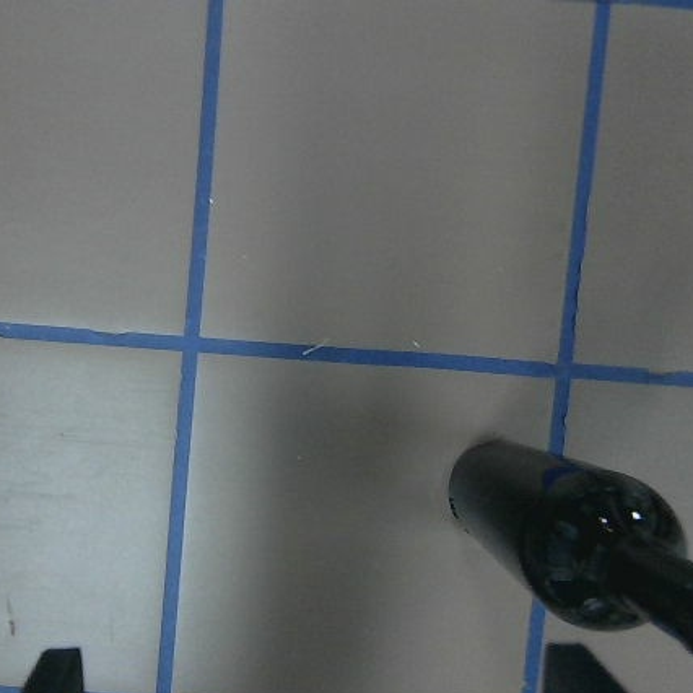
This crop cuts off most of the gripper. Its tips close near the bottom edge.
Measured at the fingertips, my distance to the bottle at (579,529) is 8.2 in.
